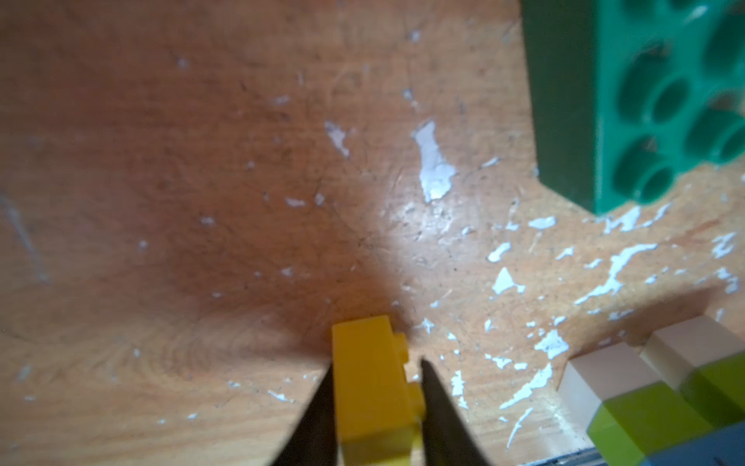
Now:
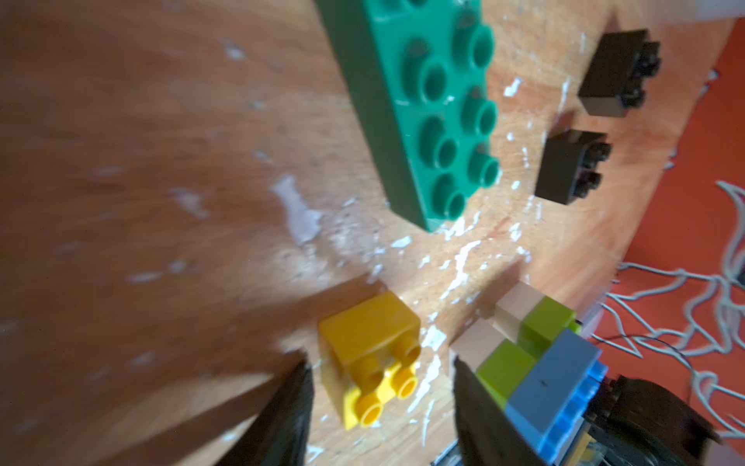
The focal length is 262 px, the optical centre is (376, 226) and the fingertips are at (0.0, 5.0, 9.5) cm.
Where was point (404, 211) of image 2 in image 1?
[556, 183]
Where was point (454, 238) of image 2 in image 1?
[617, 233]
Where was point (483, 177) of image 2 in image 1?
[720, 147]
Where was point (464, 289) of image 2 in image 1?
[611, 301]
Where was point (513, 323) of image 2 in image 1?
[679, 366]
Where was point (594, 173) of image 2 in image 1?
out of view
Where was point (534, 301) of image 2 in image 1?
[725, 349]
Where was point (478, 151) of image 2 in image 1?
[717, 107]
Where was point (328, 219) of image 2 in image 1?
[462, 178]
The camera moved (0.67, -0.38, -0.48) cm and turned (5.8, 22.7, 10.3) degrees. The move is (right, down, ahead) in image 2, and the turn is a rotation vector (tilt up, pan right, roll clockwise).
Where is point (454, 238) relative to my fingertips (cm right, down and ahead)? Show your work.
Same point in image 1: (617, 233)
Lens distortion: small
With the camera's turn undone = (617, 233) rotated by (-5.8, -22.7, -10.3) degrees = (471, 230)
Shift in x = 471 - 454 = 17 px
Pixels from centre = 471 - 376 = 95 px
Depth = (focal length * move right - pixels from centre * move ahead) / shift = (262 * 0.67 - 95 * (-0.48)) / 17 = (175.54 - (-45.6)) / 17 = 221.14 / 17 = 13.0 cm
Right of the camera = (x - centre x) * depth / focal length = (454 - 376) * 13.0 / 262 = 3.9 cm
Down from the camera = (y - centre y) * depth / focal length = (238 - 226) * 13.0 / 262 = 0.6 cm
Offset = (right, down, depth) - fingertips = (3.9, 0.6, 13.0) - (0.0, 5.0, 9.5) = (3.9, -4.4, 3.5) cm
Between the fingers? no
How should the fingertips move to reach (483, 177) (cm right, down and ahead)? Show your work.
Same point in image 1: (720, 147)
Lens distortion: small
With the camera's turn undone = (720, 147) rotated by (-5.8, -22.7, -10.3) degrees = (513, 160)
Shift in x = 513 - 483 = 30 px
Pixels from centre = 513 - 376 = 137 px
Depth = (focal length * move right - pixels from centre * move ahead) / shift = (262 * 0.67 - 137 * (-0.48)) / 30 = (175.54 - (-65.76)) / 30 = 241.3 / 30 = 8.0 cm
Right of the camera = (x - centre x) * depth / focal length = (483 - 376) * 8.0 / 262 = 3.3 cm
Down from the camera = (y - centre y) * depth / focal length = (177 - 226) * 8.0 / 262 = -1.5 cm
Offset = (right, down, depth) - fingertips = (3.3, -1.5, 8.0) - (0.0, 5.0, 9.5) = (3.3, -6.5, -1.5) cm
Between the fingers? no
